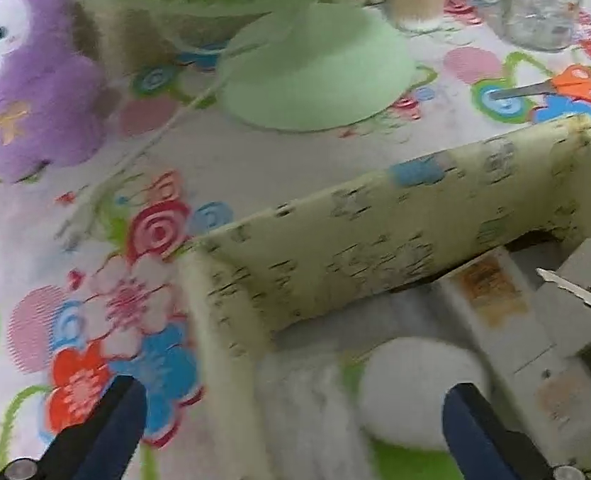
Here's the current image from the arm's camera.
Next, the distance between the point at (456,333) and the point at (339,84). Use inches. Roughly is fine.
8 in
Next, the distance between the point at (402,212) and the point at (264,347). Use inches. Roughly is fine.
3 in
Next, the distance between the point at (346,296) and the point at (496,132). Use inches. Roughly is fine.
7 in
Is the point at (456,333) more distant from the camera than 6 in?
Yes
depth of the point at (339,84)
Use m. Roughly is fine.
0.31 m
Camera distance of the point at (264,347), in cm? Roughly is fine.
19 cm
